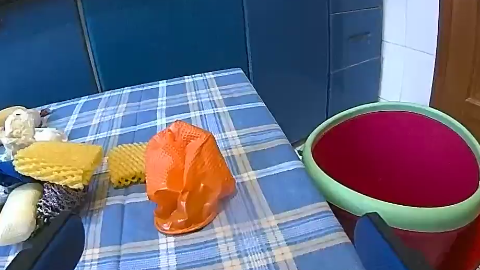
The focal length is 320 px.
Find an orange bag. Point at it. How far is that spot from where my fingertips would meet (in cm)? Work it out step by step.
Where the fingertips would meet: pixel (225, 209), depth: about 12.9 cm
Orange bag: pixel (188, 175), depth: about 26.9 cm
Ahead = object depth - fingertip depth = 26.9 - 12.9 = 14.0 cm
Right of the fingertips: about -3.0 cm
Down from the fingertips: about 1.0 cm
Distance = sqrt(ahead^2 + right^2 + down^2) = sqrt(14.0^2 + (-3.0)^2 + 1.0^2) = 14.4 cm
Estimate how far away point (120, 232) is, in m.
0.27
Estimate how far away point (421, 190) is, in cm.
43.5
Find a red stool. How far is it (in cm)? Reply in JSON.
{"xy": [478, 238], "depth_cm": 29.5}
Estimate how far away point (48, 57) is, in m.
0.71
